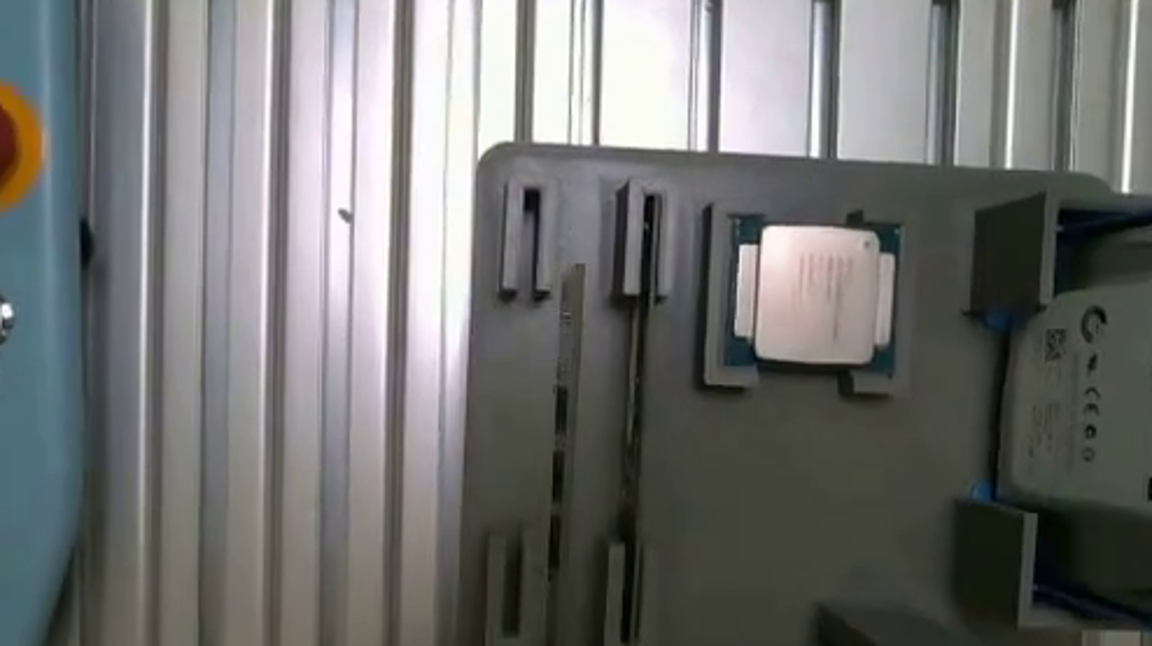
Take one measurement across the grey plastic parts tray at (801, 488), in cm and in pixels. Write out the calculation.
Actual size ≈ 17.1 cm
Edge pixels: (466, 436), (988, 469)
Apparent size = √((988 - 466)² + (469 - 436)²) = 523 px
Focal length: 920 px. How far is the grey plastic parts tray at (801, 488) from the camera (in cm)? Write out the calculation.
Distance = focal length × actual size / apparent size = 920 × 17.1 / 523 = 30.1 cm
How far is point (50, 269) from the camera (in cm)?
26.3
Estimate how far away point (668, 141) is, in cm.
30.1
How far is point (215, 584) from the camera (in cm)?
30.7
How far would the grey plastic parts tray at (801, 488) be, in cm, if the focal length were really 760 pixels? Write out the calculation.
Distance = focal length × actual size / apparent size = 760 × 17.1 / 523 = 24.8 cm
